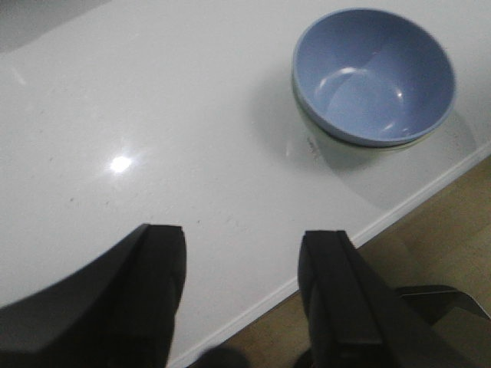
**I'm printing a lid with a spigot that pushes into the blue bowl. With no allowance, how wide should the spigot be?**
roughly 12.9 cm

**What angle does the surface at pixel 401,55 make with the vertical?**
roughly 21°

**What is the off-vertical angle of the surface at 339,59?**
roughly 36°

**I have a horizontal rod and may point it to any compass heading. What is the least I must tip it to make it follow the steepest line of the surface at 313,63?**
roughly 62°

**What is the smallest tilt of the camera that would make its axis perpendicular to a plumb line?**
roughly 69°

